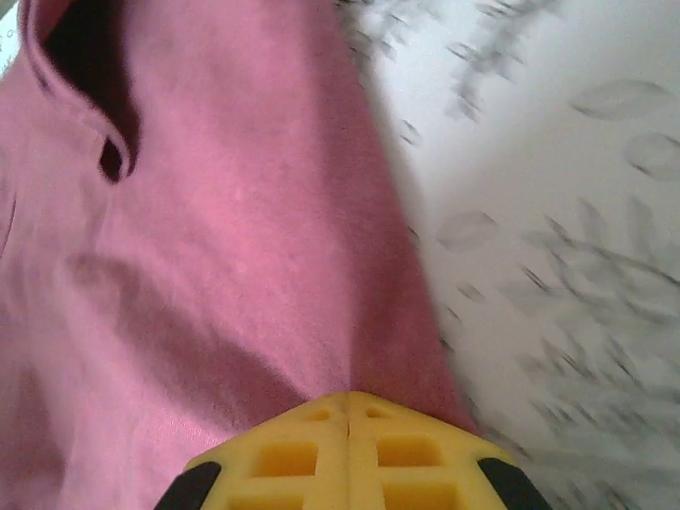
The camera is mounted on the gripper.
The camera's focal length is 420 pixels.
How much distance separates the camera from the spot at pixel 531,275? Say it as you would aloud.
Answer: seventy-two millimetres
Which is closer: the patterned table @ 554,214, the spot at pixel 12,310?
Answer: the patterned table @ 554,214
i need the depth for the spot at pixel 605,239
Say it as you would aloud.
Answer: sixty-five millimetres
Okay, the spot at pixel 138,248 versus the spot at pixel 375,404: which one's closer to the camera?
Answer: the spot at pixel 375,404
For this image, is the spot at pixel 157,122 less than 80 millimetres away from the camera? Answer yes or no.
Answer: no
